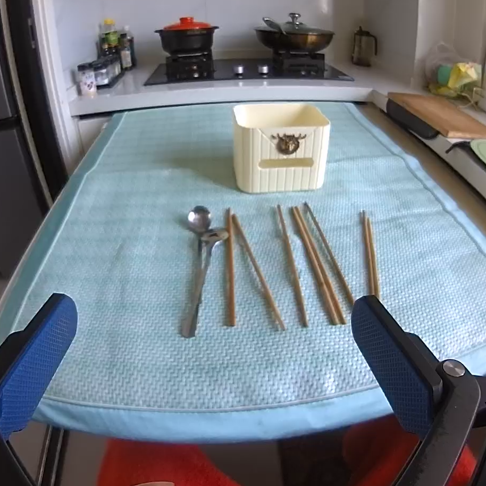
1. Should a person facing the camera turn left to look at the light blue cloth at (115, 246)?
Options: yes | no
no
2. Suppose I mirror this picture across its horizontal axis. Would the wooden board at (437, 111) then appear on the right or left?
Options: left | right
right
